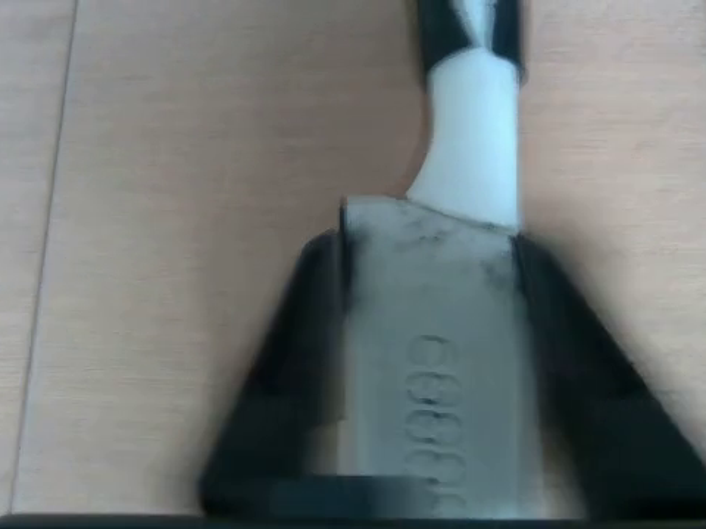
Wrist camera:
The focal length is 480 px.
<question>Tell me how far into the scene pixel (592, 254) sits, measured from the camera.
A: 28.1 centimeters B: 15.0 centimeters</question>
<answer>B</answer>
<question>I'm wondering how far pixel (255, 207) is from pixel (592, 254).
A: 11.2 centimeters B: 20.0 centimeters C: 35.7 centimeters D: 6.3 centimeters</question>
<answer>A</answer>
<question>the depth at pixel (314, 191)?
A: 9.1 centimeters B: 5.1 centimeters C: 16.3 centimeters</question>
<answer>C</answer>
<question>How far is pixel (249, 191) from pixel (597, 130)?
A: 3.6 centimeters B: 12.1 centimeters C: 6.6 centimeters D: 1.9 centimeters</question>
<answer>B</answer>
